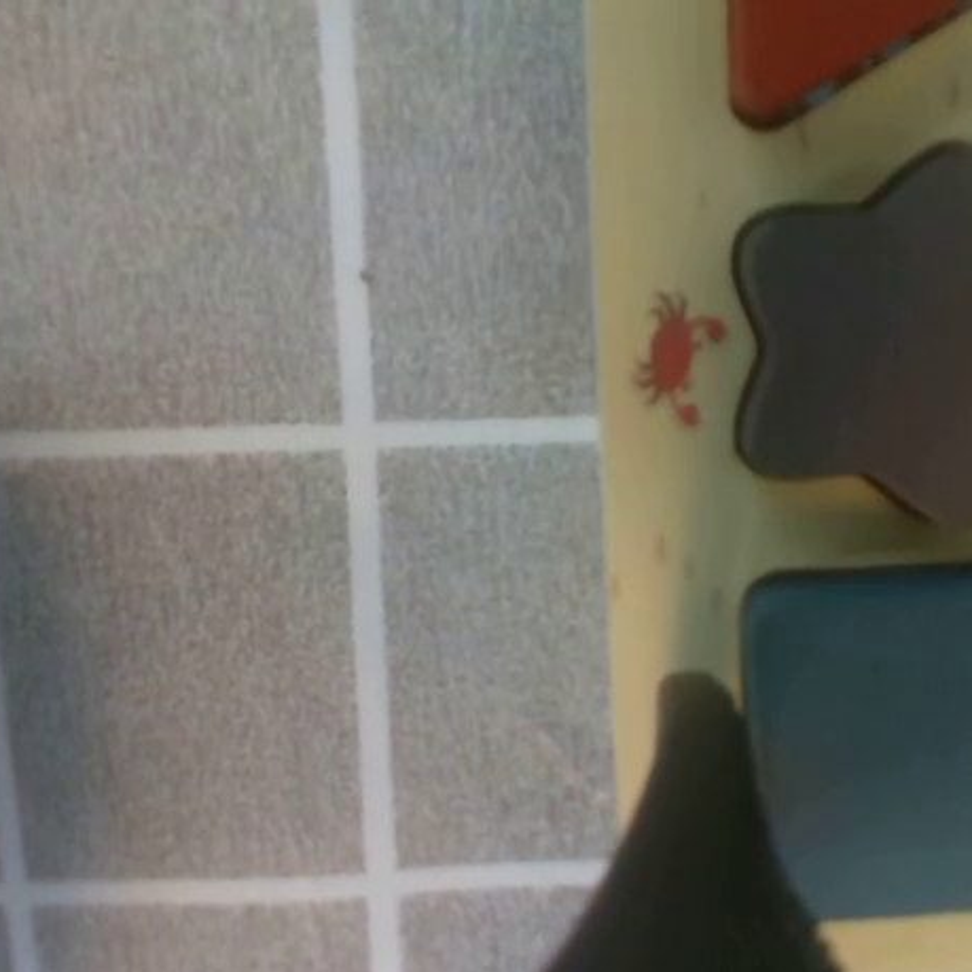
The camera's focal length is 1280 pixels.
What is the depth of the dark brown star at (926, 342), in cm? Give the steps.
Real size ≈ 3.5 cm
Edge pixels: (922, 154), (930, 520)
Apparent size = √((930 − 922)² + (520 − 154)²) = 366 px
Depth = focal length × real size ÷ apparent size = 1280 × 3.5 ÷ 366 = 12.2 cm
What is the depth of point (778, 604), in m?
0.126
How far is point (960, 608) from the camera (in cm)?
12.5
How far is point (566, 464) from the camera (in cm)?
13.2
